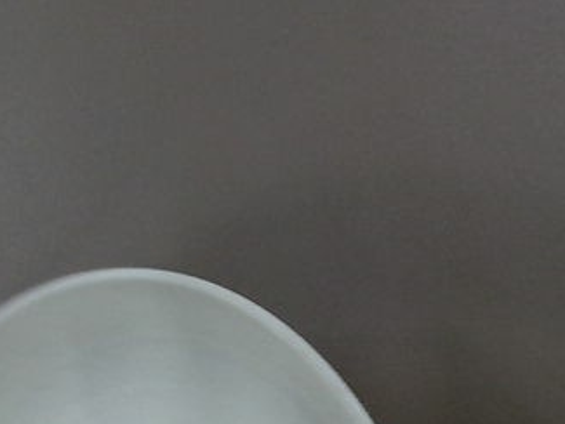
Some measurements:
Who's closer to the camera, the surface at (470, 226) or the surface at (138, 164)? Looking at the surface at (470, 226) and the surface at (138, 164), the camera sits closer to the surface at (470, 226).
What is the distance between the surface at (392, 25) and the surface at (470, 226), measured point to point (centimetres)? The surface at (392, 25) and the surface at (470, 226) sit about 7.3 cm from each other.
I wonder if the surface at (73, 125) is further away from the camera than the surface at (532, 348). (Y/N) Y.
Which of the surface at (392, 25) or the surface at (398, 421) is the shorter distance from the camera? Measured from the camera, the closer of the surface at (392, 25) and the surface at (398, 421) is the surface at (398, 421).
